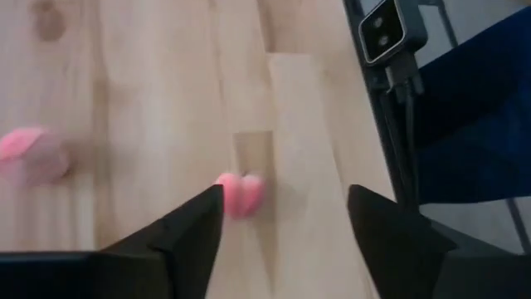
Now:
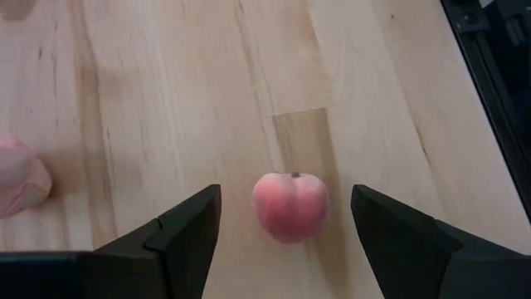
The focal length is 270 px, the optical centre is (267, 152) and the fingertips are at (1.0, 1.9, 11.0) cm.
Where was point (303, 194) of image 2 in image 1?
[251, 187]
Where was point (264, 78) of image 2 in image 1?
[230, 105]
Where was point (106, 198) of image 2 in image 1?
[107, 180]
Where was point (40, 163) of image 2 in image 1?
[62, 148]
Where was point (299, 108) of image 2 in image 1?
[254, 129]
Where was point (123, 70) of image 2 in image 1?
[127, 86]
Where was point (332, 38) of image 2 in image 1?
[282, 83]
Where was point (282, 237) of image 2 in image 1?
[232, 213]
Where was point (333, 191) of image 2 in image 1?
[272, 187]
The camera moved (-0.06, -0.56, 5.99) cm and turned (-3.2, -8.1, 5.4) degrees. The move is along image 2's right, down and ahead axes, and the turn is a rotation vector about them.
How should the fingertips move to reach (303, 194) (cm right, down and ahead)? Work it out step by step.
Match in image 1: (251, 187)
Lens distortion: small
With the camera's turn undone = (251, 187) rotated by (3.2, 8.1, -5.4) degrees = (292, 171)
Parallax in y = 171 - 194 = -23 px
Pixels from centre = 171 - 152 = 19 px
Depth = (focal length · move down - pixels from centre · move ahead) / parallax = (270 · (-0.56) - 19 · 5.99) / (-23) = (-151.2 - 113.81) / (-23) = -265.01 / (-23) = 11.5 cm
Right of the camera = (x - centre x) · depth / focal length = (303 - 267) · 11.5 / 270 = 1.5 cm
Down from the camera = (y - centre y) · depth / focal length = (194 - 152) · 11.5 / 270 = 1.8 cm
Offset = (right, down, depth) - fingertips = (1.5, 1.8, 11.5) - (1.0, 1.9, 11.0) = (0.5, -0.1, 0.5) cm
Between the fingers? maybe
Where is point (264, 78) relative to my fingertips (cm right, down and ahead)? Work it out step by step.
Match in image 1: (230, 105)
Lens distortion: small
With the camera's turn undone = (230, 105) rotated by (3.2, 8.1, -5.4) degrees = (263, 92)
Parallax in y = 92 - 78 = 14 px
Pixels from centre = 92 - 152 = -60 px
Depth = (focal length · move down - pixels from centre · move ahead) / parallax = (270 · (-0.56) - (-60) · 5.99) / 14 = (-151.2 - (-359.4)) / 14 = 208.2 / 14 = 14.9 cm
Right of the camera = (x - centre x) · depth / focal length = (264 - 267) · 14.9 / 270 = -0.2 cm
Down from the camera = (y - centre y) · depth / focal length = (78 - 152) · 14.9 / 270 = -4.1 cm
Offset = (right, down, depth) - fingertips = (-0.2, -4.1, 14.9) - (1.0, 1.9, 11.0) = (-1.2, -6.0, 3.9) cm
Between the fingers? no
